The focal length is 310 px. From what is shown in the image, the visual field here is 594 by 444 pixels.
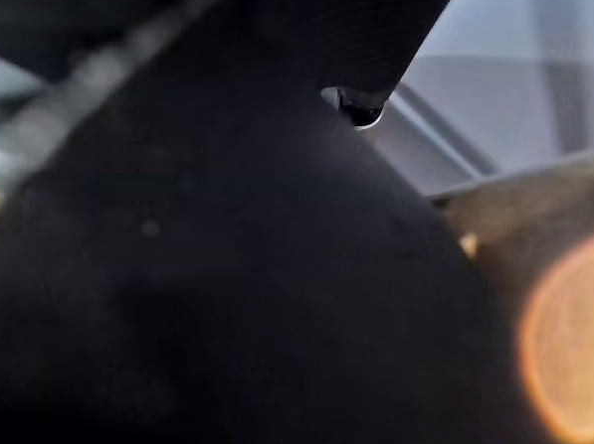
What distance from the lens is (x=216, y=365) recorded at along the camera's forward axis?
0.042 metres

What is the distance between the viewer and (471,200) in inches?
2.90

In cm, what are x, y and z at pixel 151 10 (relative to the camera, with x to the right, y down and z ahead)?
(-2.2, -3.2, 4.7)

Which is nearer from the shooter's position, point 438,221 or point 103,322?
point 103,322

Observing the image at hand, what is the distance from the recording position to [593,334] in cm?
6.8

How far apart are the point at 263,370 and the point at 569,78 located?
180 mm

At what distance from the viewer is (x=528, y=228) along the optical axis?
7.1 centimetres

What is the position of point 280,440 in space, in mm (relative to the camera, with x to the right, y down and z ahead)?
(-2, 29, 41)

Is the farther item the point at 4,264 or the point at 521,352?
the point at 521,352

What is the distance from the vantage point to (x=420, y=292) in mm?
58

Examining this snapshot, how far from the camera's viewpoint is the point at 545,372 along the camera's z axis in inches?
2.51

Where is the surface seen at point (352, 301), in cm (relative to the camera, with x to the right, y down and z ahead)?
(0.9, 1.3, 5.3)

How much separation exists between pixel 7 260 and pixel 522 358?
87mm

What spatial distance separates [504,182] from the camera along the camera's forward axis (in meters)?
0.075

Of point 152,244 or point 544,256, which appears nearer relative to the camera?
point 152,244

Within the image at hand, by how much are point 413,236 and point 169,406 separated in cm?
5.0

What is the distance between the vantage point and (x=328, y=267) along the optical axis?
0.054m

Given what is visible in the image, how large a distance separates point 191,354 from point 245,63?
52 millimetres

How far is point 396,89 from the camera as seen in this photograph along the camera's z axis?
0.149 metres
